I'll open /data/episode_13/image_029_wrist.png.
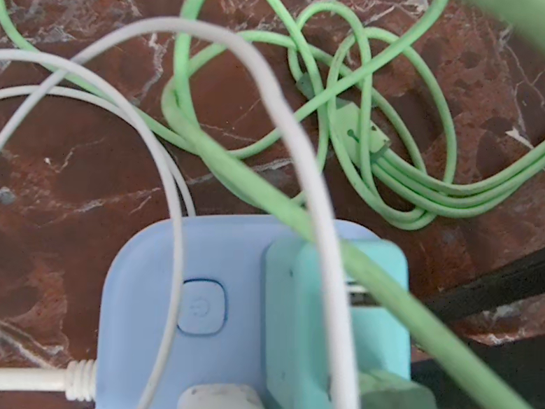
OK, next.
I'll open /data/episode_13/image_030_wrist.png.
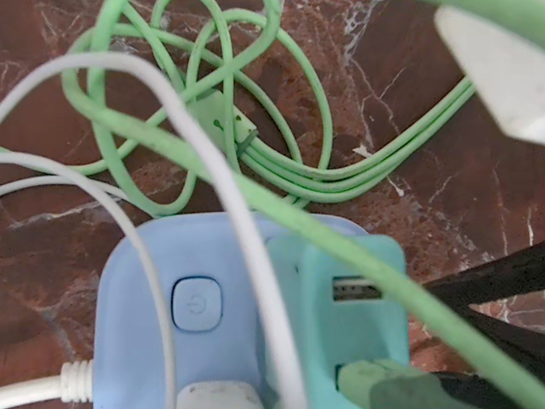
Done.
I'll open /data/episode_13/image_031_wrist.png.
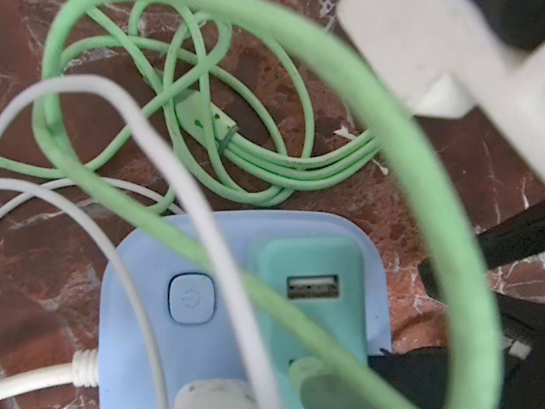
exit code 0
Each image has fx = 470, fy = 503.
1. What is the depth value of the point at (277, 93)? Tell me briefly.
Approximately 7.6 in.
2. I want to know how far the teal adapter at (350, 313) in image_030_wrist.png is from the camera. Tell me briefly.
Around 4.2 in.
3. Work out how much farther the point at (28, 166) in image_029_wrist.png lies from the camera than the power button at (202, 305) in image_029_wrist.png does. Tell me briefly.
The point at (28, 166) in image_029_wrist.png is farther by 1.1 in.
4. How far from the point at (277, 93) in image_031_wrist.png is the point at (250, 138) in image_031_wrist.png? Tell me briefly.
roughly 0.8 in
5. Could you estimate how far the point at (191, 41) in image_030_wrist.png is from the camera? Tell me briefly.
About 7.1 in from the camera.
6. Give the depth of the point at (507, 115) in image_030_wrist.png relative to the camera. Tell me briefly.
Depth: 3.2 in.
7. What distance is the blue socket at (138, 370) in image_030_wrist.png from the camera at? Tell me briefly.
Approximately 5.3 in.
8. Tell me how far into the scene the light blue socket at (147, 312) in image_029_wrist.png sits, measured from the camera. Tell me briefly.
Its depth is about 5.4 in.
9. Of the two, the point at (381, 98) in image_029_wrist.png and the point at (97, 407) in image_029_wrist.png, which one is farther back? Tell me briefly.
The point at (381, 98) in image_029_wrist.png is the farther one.
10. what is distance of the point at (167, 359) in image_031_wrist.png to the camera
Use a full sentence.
The camera is 5.3 in from the point at (167, 359) in image_031_wrist.png.
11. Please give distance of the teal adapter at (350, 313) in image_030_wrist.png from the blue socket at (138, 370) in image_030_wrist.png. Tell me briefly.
That's roughly 2.6 in.
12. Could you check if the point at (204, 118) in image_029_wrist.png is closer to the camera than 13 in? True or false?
True
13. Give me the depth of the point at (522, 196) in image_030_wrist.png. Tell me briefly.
The depth is 8.2 in.
